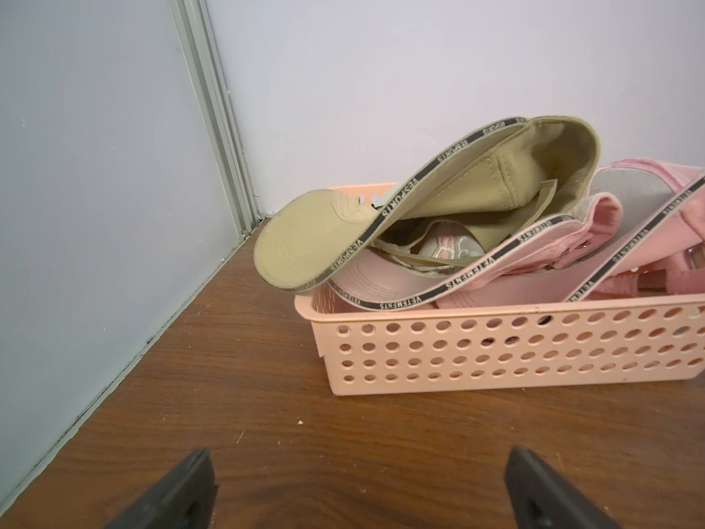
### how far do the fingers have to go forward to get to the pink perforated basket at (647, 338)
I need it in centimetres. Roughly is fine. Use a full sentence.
To be level with the pink perforated basket at (647, 338), the gripper must still advance 10 cm.

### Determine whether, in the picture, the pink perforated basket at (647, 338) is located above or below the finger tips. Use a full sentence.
The pink perforated basket at (647, 338) appears above the finger tips in the picture.

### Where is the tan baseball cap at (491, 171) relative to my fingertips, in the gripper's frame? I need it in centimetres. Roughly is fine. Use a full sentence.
In the end effector's own frame, reaching the tan baseball cap at (491, 171) takes a move of 8 cm to the right, 6 cm up and 13 cm forward.

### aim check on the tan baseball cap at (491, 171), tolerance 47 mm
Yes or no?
no

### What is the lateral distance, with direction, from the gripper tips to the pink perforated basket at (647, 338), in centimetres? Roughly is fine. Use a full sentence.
The off-center distance of the pink perforated basket at (647, 338) from the gripper centerline is 19 cm to the right.

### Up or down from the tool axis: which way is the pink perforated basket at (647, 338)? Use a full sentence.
In the gripper's own frame, the vertical direction toward the pink perforated basket at (647, 338) is down.

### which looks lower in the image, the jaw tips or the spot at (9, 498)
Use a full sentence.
The spot at (9, 498) is lower in the image.

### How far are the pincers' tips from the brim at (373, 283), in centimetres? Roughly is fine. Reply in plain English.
Straight-line range from the fingertips to the brim at (373, 283): 11 cm.

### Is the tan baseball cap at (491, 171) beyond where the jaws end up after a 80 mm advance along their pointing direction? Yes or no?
yes

